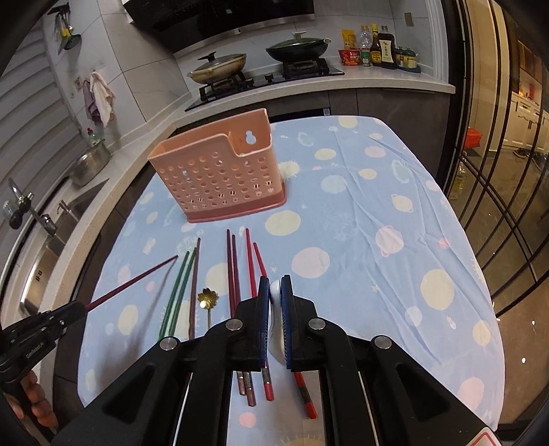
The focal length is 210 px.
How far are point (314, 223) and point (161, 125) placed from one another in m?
0.92

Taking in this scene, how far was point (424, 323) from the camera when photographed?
0.18m

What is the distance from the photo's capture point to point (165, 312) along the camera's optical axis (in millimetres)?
259

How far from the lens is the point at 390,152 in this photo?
377 mm

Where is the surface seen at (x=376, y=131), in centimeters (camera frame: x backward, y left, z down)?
(-44.2, -24.9, -24.5)

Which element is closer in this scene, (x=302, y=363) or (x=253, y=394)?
(x=302, y=363)

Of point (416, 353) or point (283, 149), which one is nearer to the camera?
point (416, 353)

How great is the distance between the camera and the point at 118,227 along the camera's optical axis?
506 millimetres

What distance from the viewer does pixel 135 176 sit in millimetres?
570

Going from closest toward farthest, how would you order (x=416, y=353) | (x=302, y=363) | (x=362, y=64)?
(x=302, y=363)
(x=416, y=353)
(x=362, y=64)

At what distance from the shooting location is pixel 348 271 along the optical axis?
24.3 cm

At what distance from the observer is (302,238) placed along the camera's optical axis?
0.29m

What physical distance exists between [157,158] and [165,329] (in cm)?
24.1

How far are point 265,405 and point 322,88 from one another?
0.92 m

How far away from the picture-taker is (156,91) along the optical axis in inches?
32.00

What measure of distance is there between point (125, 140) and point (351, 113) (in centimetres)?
109.0

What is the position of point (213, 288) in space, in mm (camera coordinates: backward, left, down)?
(-272, 85, 77)

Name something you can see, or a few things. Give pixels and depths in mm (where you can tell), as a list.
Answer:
- holder (220, 172): 286 mm
- red chopstick (137, 279): 310 mm
- white spoon (275, 309)
